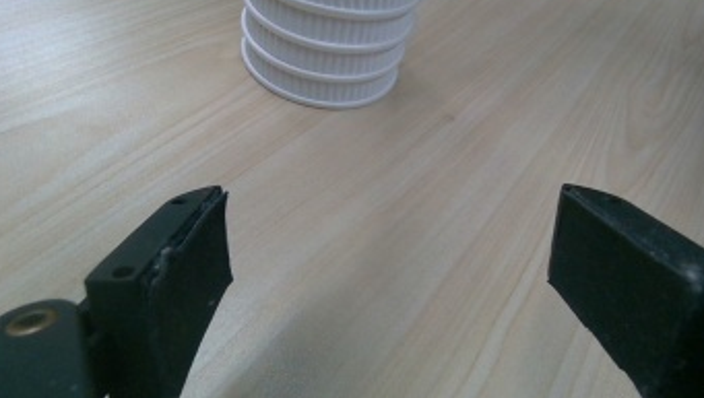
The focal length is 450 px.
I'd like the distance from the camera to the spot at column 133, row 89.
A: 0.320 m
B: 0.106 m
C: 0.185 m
C

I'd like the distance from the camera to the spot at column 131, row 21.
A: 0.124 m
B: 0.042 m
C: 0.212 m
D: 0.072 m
C

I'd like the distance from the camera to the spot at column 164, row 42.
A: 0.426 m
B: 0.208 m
B

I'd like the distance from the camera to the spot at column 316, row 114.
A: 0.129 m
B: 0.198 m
B

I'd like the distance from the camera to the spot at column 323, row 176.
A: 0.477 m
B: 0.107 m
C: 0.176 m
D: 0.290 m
C

